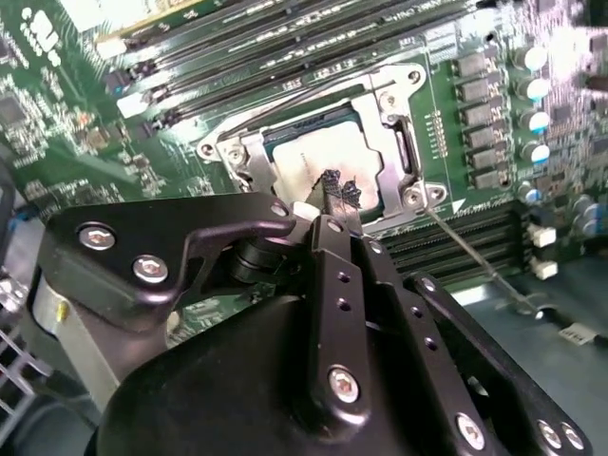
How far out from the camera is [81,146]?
0.170 meters

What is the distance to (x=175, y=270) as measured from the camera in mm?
73

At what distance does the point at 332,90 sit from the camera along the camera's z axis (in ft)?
0.514

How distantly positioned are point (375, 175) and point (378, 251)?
54 mm

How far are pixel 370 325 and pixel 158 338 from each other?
5.1 centimetres

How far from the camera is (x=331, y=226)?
0.124 meters

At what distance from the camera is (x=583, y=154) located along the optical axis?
0.171 m

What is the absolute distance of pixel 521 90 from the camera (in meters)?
0.155

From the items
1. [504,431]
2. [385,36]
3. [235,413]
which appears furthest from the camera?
[385,36]

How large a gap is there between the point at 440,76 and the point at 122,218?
13.6 cm

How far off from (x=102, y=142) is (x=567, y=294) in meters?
0.232

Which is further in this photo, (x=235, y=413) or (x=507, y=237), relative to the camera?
(x=507, y=237)

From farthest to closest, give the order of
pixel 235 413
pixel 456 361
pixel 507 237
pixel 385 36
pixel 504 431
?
pixel 507 237, pixel 385 36, pixel 456 361, pixel 504 431, pixel 235 413

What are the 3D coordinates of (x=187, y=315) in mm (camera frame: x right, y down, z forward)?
(-66, 52, 218)

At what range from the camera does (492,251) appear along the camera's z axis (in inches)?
7.56

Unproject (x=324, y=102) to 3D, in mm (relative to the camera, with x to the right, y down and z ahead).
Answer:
(9, -52, 159)

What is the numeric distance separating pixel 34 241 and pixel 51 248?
17.8 centimetres

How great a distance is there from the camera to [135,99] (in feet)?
0.471

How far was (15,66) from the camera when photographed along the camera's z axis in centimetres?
15.3

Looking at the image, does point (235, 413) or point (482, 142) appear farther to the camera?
point (482, 142)

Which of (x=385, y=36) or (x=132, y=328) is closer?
(x=132, y=328)

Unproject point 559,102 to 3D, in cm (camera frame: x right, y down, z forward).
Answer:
(11.0, -5.3, 16.0)

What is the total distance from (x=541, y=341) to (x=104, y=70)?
22.5 cm
